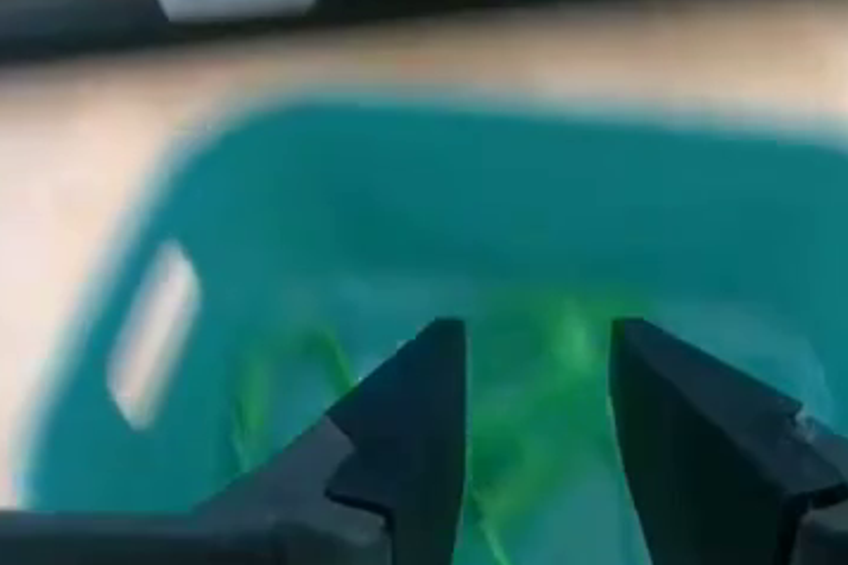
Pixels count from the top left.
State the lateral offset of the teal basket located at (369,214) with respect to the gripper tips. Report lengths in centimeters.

3.6 centimetres to the left.

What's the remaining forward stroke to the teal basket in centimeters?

7.4 centimetres.

